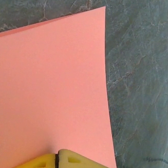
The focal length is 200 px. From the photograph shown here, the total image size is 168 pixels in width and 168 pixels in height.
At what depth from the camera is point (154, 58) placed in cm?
19.5

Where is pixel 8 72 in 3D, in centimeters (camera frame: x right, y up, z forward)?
(-2.7, 0.4, 6.9)

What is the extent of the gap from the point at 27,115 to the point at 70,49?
0.123ft

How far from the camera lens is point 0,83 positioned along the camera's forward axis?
67 mm

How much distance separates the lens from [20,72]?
7.4 centimetres

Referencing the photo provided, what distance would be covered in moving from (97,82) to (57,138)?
0.135ft

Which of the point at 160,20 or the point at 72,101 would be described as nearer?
the point at 72,101

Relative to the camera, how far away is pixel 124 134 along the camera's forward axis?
0.160 meters

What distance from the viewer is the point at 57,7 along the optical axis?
0.284ft

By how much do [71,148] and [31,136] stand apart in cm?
3.0

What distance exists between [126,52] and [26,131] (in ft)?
0.309

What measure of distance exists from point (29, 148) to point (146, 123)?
0.142 meters

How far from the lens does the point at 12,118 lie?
2.85 inches

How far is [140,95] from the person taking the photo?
0.583 ft

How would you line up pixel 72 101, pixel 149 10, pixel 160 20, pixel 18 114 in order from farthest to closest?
1. pixel 160 20
2. pixel 149 10
3. pixel 72 101
4. pixel 18 114

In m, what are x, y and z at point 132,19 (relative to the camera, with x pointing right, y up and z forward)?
(0.033, 0.045, 0.147)

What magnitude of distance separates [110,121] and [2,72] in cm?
9.0

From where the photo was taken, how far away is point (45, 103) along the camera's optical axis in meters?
0.086

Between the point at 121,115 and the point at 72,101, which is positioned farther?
the point at 121,115

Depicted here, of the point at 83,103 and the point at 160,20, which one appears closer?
the point at 83,103

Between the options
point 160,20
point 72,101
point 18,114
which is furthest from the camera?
point 160,20

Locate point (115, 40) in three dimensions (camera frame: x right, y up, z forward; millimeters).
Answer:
(19, 27, 131)

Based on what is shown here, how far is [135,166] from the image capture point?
0.190 m
